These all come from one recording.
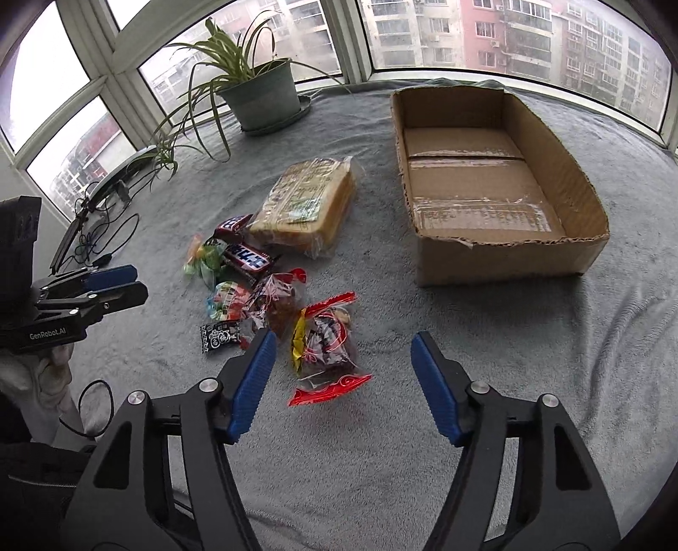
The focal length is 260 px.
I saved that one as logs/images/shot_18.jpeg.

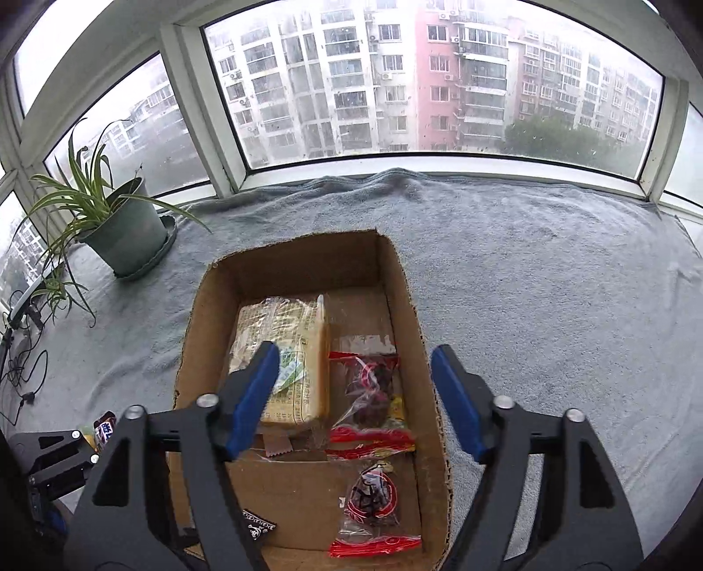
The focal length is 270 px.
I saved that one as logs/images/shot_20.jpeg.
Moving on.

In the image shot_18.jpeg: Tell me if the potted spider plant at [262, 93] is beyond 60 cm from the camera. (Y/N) N
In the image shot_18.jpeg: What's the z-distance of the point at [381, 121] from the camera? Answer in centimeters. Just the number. 34.9
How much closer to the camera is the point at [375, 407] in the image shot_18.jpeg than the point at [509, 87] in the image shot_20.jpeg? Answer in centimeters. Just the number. 12.0
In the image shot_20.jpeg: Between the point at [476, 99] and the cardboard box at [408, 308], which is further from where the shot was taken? point at [476, 99]
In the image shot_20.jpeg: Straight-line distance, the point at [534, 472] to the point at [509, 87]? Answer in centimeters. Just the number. 47.1
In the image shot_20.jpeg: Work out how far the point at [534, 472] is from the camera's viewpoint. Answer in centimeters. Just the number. 13.1
